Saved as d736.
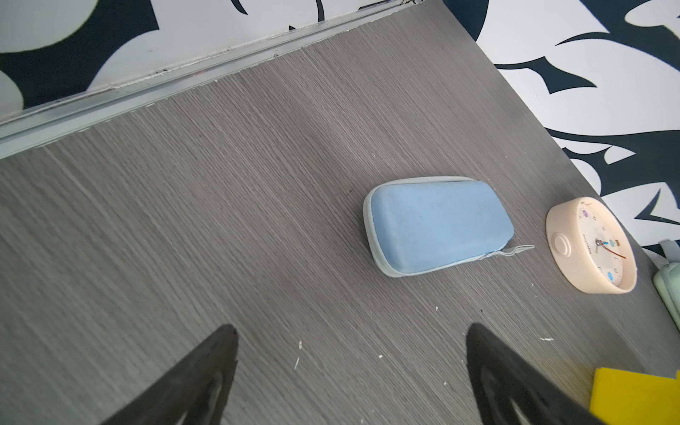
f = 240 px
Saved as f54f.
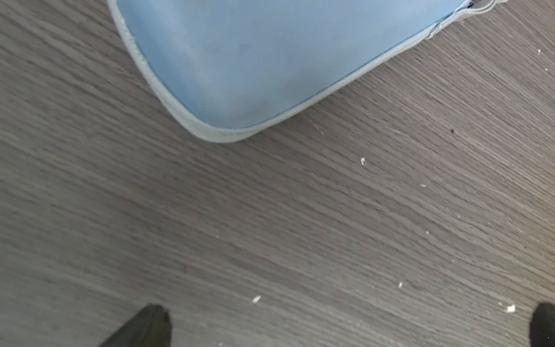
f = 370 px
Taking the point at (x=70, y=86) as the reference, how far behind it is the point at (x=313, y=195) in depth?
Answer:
2.2 cm
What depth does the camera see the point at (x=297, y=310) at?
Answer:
16.3 cm
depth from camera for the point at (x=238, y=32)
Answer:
12.2 cm
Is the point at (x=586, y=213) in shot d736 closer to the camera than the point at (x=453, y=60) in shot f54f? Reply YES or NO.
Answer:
NO
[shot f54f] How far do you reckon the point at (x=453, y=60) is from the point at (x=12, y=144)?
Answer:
20.2 cm
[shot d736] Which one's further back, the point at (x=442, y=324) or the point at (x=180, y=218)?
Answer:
the point at (x=442, y=324)
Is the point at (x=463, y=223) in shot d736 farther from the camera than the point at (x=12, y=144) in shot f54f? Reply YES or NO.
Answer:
YES
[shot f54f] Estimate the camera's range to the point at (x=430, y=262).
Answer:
18.2 cm
